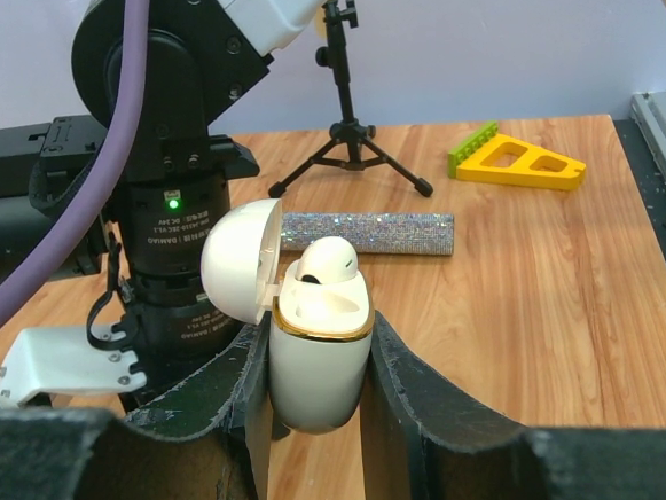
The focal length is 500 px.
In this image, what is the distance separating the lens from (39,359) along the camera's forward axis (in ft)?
0.812

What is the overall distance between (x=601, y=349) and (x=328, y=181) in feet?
1.229

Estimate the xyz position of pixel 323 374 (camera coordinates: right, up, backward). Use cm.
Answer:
(-0.2, -2.5, -9.9)

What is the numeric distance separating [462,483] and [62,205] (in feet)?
0.669

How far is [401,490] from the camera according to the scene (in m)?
0.077

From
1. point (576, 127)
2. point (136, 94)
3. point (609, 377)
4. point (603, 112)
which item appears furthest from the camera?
point (603, 112)

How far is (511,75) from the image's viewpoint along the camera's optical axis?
706 mm

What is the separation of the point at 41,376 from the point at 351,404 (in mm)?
205

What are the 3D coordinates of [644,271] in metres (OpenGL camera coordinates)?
(0.264, -0.018, -0.421)

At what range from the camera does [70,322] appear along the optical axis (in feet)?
1.630

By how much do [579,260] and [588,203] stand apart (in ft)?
0.309

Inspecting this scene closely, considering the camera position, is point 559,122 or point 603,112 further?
point 603,112

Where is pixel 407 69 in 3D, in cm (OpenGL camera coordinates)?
(10.9, 26.4, -73.1)

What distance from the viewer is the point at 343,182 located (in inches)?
24.63

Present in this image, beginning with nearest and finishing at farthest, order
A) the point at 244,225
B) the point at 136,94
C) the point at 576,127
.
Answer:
the point at 244,225
the point at 136,94
the point at 576,127

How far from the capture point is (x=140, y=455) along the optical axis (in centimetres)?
4.1

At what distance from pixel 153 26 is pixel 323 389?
0.155 m

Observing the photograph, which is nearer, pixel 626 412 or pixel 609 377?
pixel 626 412

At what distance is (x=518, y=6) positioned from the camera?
25.75 inches

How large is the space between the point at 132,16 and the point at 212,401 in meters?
0.148

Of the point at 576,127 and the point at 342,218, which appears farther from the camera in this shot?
the point at 576,127

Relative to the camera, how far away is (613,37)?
2.143ft

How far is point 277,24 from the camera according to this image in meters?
0.199
